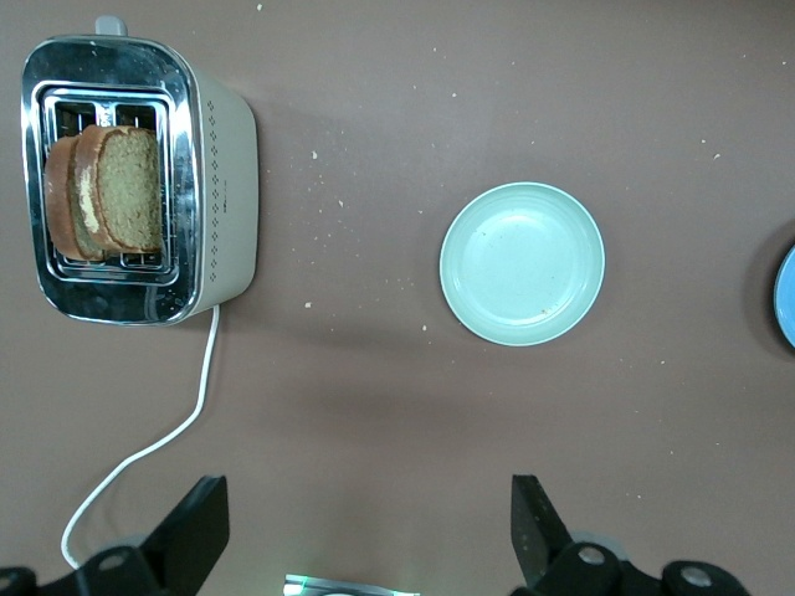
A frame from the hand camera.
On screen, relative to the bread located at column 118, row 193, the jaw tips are lower.
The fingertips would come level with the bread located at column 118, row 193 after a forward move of 24 centimeters.
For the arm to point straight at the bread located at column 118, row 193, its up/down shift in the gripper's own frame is 13 centimeters up.
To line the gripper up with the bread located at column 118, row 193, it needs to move 22 centimeters to the left.
